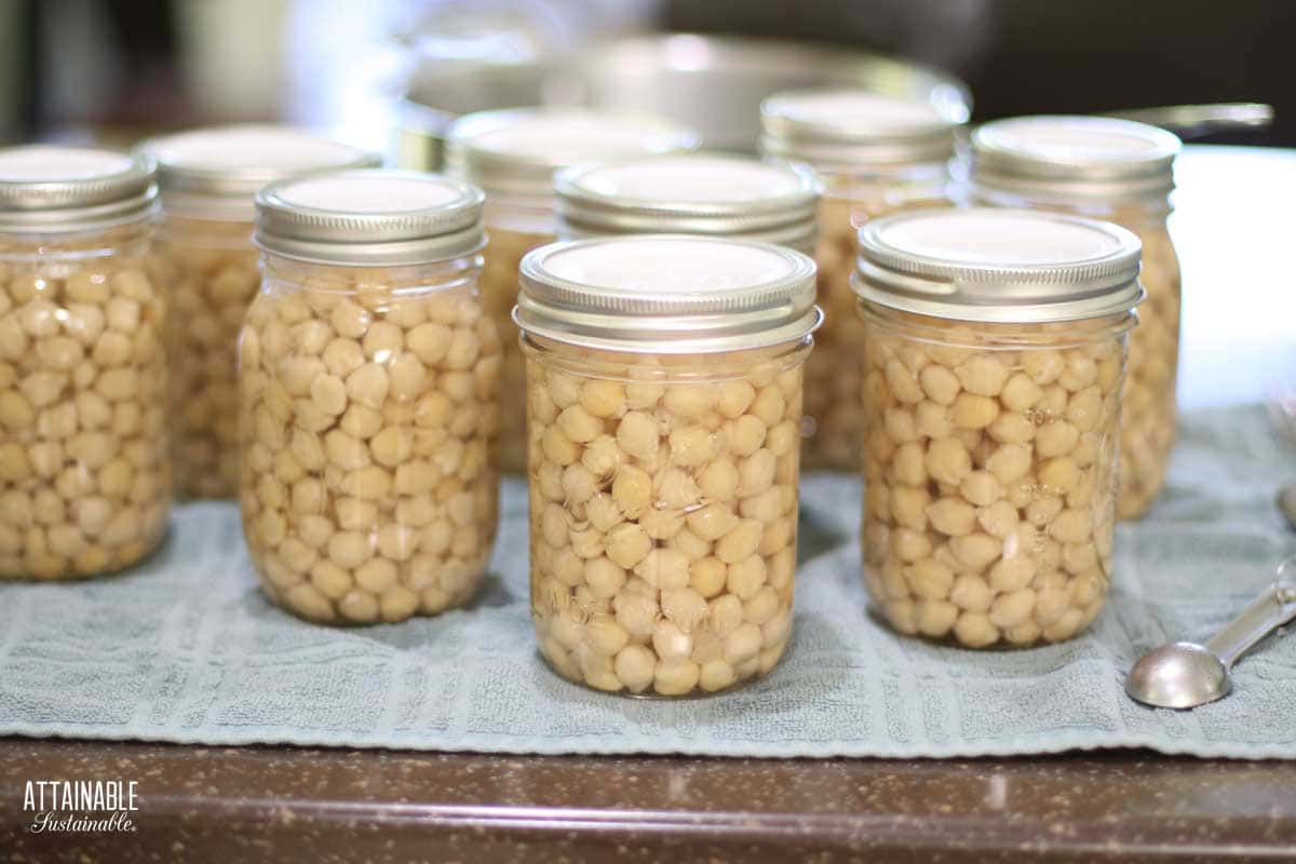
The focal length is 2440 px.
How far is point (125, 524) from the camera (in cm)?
79.1
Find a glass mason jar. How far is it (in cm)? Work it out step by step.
Position in the image: (370, 396)
Edge pixels: (367, 622), (370, 171)
Size in the image = √((370 - 367)² + (622 - 171)²) = 451 px
Actual size ≈ 13.8 cm
Distance from the camera = focal length · actual size / size in the image = 2440 · 13.8 / 451 = 74.7 cm
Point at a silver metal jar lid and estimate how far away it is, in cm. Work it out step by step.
Position in the image: (666, 294)
Edge pixels: (518, 294), (814, 297)
Size in the image = √((814 - 518)² + (297 - 294)²) = 296 px
Actual size ≈ 8.4 cm
Distance from the camera = focal length · actual size / size in the image = 2440 · 8.4 / 296 = 69.2 cm
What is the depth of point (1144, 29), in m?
1.537
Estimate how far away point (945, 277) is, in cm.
71.5
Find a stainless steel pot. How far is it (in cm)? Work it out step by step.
Position in the image: (660, 84)
Edge pixels: (407, 96), (959, 80)
Size in the image = √((959 - 407)² + (96 - 80)²) = 552 px
Actual size ≈ 27.2 cm
Distance from the camera = focal length · actual size / size in the image = 2440 · 27.2 / 552 = 120.2 cm
